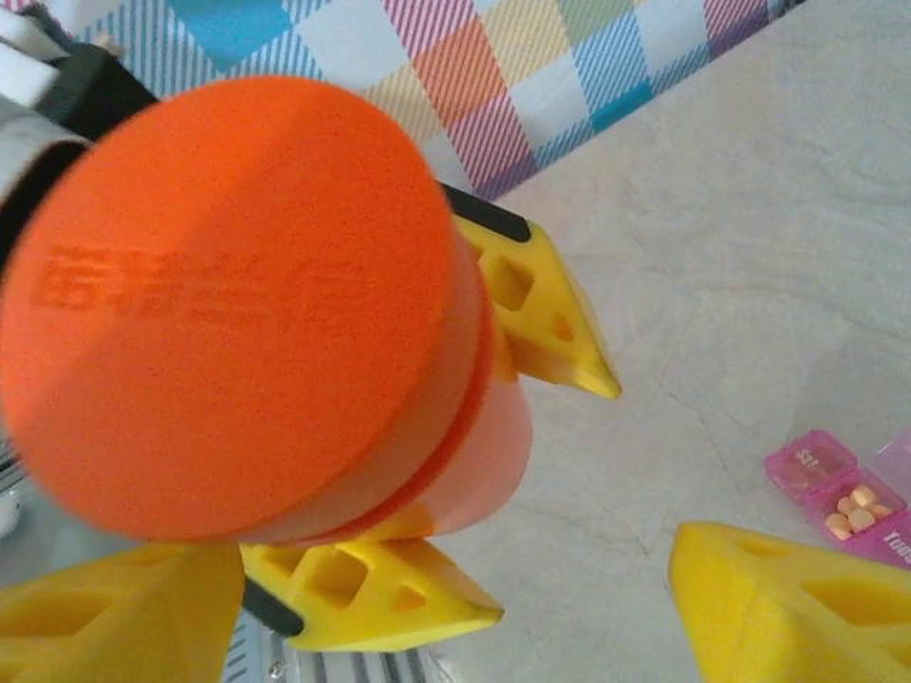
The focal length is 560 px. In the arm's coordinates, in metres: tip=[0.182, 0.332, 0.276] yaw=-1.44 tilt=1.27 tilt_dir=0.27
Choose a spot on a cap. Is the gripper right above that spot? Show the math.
Cap: at (228, 306)
Going straight down, the gripper lands at: (457, 554)
Offset right in the image ~ 0.001 m
Offset up in the image ~ 0.000 m
Image right, in the arm's axes = (cos(yaw), sin(yaw)) = (cos(-1.44), sin(-1.44)) = (0.130, -0.991)
Image up, in the arm's axes = (-sin(yaw), cos(yaw)) = (0.991, 0.130)
Move = offset right * image right + offset up * image up = 0.001 * (0.130, -0.991) + 0.000 * (0.991, 0.130) = (0.000, -0.001) m
New position = tip + move = (0.182, 0.332) + (0.000, -0.001) = (0.182, 0.331) m
Distance to move = sqrt(0.000**2 + (-0.001)**2) = 0.001 m
Lined up (within 0.02 m)? 0.001 < 0.02, so yes
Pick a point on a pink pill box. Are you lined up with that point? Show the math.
Pink pill box: at (844, 497)
Going straight down, the gripper lands at: (457, 554)
Offset right in the image ~ 0.118 m
Offset up in the image ~ 0.109 m
Image right, in the arm's axes = (cos(yaw), sin(yaw)) = (cos(-1.44), sin(-1.44)) = (0.130, -0.991)
Image up, in the arm's axes = (-sin(yaw), cos(yaw)) = (0.991, 0.130)
Move = offset right * image right + offset up * image up = 0.118 * (0.130, -0.991) + 0.109 * (0.991, 0.130) = (0.123, -0.103) m
New position = tip + move = (0.182, 0.332) + (0.123, -0.103) = (0.305, 0.229) m
Distance to move = sqrt(0.123**2 + (-0.103)**2) = 0.160 m
Lined up (within 0.02 m)? 0.160 >= 0.02, so no
